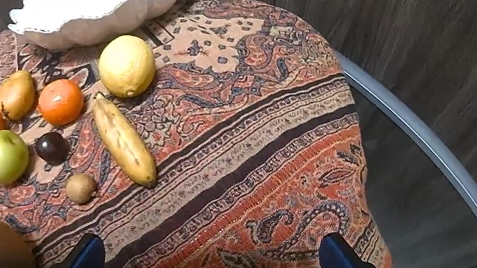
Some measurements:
Query: Looking from the camera, on which side of the lemon would you fail to find the green apple, left or right?
Result: right
Query: Suppose you stand behind the camera facing the same way. Which shoulder, left or right, is the orange @ x=60, y=99 farther from?
Result: right
Query: Counting pixel columns from the left edge, does the green apple sit in a lower-numbered column than the banana?
Result: yes
Query: If the photo were rotated a quarter turn counterclockwise, would the orange @ x=60, y=99 end up nearer the top or bottom?
Result: bottom
